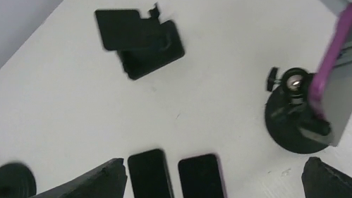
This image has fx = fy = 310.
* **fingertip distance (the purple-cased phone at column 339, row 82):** 12.3cm.
